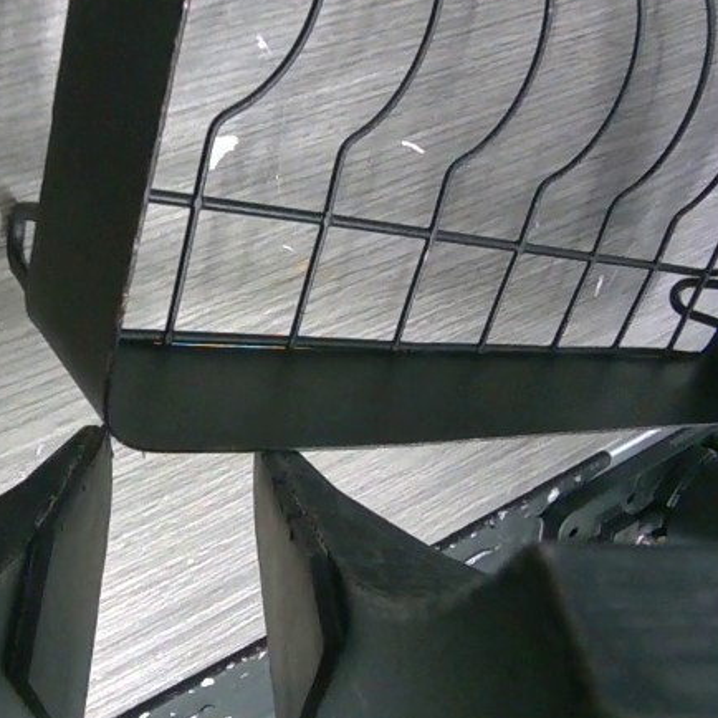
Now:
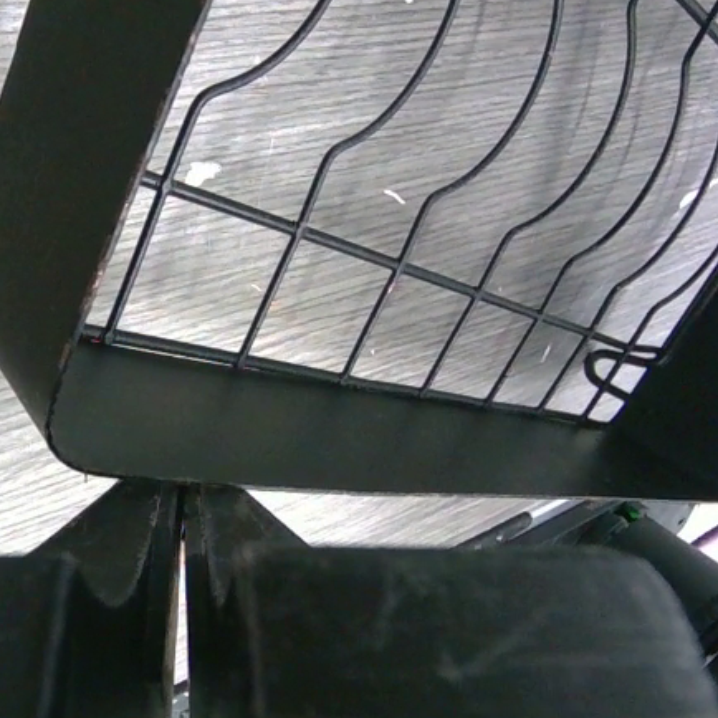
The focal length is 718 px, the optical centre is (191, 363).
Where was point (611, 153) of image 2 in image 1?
[640, 75]
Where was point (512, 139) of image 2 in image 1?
[531, 78]
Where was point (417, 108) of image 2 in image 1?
[424, 59]
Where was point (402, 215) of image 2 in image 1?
[425, 164]
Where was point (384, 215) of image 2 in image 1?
[406, 166]
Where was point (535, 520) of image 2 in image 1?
[614, 459]
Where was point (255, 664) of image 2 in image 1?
on the gripper
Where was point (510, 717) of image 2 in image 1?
on the gripper
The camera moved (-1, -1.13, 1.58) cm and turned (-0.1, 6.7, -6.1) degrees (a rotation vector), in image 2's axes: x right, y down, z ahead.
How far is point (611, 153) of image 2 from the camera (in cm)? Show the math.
In image 1: (640, 75)
Lens distortion: small
With the camera's turn undone = (640, 75) rotated by (0.1, -6.7, 6.1) degrees = (557, 134)
Parallax in x = 557 - 611 = -54 px
Pixels from centre = 557 - 191 = 366 px
Depth = (focal length * move right - pixels from centre * move ahead) / parallax = (718 * (-1) - 366 * 1.58) / (-54) = (-718 - 578.28) / (-54) = -1296.28 / (-54) = 24.0 cm
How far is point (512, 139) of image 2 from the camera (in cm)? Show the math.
In image 1: (531, 78)
Lens distortion: small
With the camera's turn undone = (531, 78) rotated by (0.1, -6.7, 6.1) degrees = (460, 122)
Parallax in x = 460 - 512 = -52 px
Pixels from centre = 460 - 191 = 269 px
Depth = (focal length * move right - pixels from centre * move ahead) / parallax = (718 * (-1) - 269 * 1.58) / (-52) = (-718 - 425.02) / (-52) = -1143.02 / (-52) = 22.0 cm
